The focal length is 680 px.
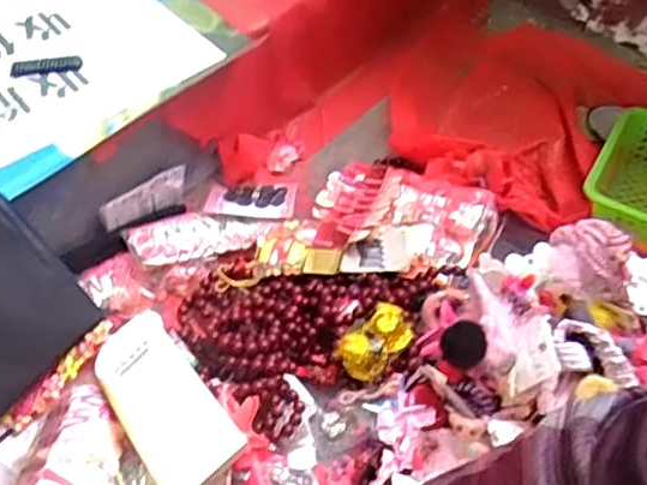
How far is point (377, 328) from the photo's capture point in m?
0.774

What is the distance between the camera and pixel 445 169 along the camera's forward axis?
0.984 meters

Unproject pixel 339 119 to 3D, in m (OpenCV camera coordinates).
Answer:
(0.026, -0.205, 1.138)

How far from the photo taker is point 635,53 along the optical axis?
119.7cm

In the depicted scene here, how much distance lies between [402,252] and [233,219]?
0.805ft

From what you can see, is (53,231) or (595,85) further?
(595,85)

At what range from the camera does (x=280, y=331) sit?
803 millimetres

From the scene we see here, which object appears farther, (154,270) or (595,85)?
(595,85)

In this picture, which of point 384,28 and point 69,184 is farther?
point 384,28

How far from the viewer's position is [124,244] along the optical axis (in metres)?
0.914

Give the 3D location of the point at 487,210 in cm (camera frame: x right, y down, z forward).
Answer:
(22.2, -4.3, 92.9)

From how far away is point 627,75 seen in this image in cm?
120.9

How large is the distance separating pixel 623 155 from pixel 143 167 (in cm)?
70.5

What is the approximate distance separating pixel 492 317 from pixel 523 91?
56.7 cm

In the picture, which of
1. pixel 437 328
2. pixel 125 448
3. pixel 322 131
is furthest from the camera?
pixel 322 131

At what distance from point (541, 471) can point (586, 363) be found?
1.408 feet

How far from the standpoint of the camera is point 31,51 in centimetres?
95.5

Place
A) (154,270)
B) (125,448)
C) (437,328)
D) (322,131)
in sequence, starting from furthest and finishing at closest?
(322,131) → (154,270) → (437,328) → (125,448)

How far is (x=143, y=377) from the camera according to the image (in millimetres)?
718

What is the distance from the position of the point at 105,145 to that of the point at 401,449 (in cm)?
50.4

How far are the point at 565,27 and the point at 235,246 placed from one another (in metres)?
0.801

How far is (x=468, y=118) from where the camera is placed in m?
1.148

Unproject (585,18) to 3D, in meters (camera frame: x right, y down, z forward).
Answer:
(0.475, -0.407, 1.253)
